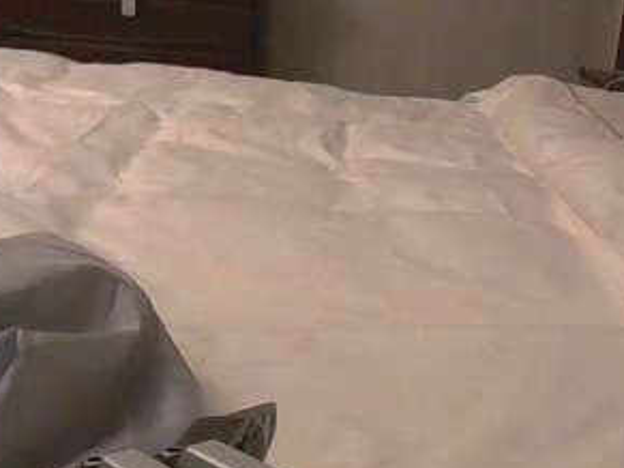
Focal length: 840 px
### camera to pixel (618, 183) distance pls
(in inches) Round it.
39 in

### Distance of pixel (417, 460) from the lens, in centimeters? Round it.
52 cm

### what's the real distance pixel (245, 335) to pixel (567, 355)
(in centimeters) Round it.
25 cm

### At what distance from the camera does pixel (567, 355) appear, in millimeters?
632 mm

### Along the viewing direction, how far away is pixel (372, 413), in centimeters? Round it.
56 cm

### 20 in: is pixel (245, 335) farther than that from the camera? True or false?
True

